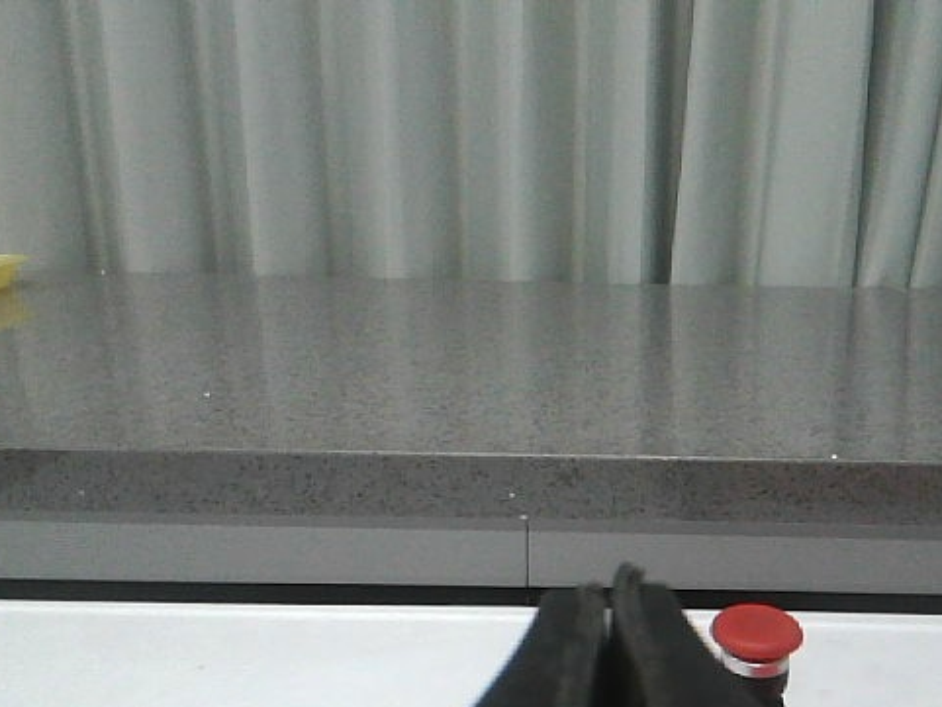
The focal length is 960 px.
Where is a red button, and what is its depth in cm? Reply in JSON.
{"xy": [753, 631], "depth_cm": 40.2}
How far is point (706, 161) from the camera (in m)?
1.001
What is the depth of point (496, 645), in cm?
53.7
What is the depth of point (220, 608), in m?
0.572
